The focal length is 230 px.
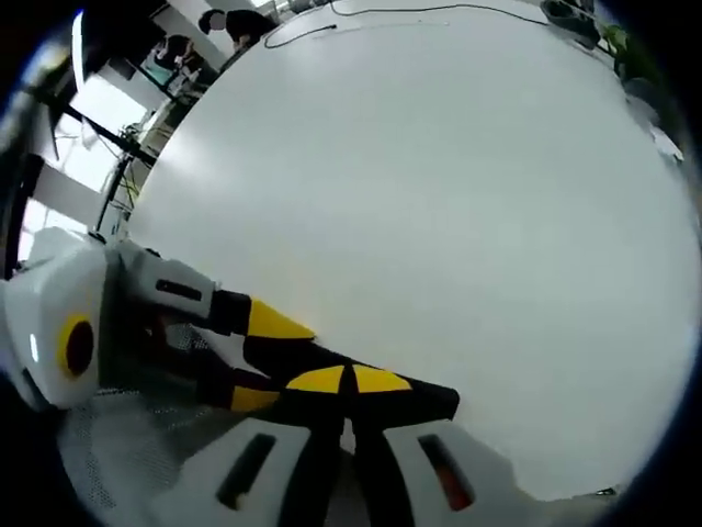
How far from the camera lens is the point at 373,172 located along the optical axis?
0.543 ft

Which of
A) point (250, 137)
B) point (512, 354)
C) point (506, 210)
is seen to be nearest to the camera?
point (512, 354)

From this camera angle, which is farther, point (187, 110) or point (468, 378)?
point (187, 110)

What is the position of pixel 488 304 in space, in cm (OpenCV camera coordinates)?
(8.1, 2.4, 11.5)

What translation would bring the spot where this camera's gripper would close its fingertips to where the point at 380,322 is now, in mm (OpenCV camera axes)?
(7, -20, 9)

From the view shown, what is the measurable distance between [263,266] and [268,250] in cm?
1.3

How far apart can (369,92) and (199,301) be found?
241mm

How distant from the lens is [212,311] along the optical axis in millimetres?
105

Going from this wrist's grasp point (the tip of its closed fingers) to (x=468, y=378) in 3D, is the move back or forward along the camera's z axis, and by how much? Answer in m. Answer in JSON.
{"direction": "back", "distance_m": 0.019}

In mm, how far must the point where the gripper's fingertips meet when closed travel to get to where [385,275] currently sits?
52

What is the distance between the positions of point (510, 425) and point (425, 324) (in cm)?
9.1

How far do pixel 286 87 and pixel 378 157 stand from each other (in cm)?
23.7

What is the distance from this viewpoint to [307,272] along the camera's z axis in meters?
0.16

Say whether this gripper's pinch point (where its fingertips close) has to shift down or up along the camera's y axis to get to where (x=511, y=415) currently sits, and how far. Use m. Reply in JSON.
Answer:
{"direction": "down", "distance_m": 0.036}

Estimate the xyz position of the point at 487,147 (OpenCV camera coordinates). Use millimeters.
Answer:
(104, -87, 136)

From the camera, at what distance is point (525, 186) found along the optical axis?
0.12m

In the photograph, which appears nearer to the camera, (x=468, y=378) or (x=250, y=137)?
(x=468, y=378)

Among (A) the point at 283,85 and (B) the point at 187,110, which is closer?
(A) the point at 283,85

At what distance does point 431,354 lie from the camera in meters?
0.12

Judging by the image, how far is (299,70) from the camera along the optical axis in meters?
0.27

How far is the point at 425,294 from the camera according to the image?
131mm

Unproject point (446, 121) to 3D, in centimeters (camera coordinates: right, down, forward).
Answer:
(8.1, -11.8, 15.4)

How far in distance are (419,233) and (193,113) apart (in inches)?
28.95

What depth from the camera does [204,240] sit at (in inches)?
8.95

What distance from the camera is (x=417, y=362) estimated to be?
0.12 m

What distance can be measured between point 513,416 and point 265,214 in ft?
0.80

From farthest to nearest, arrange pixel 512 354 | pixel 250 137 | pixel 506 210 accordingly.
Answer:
pixel 250 137
pixel 506 210
pixel 512 354
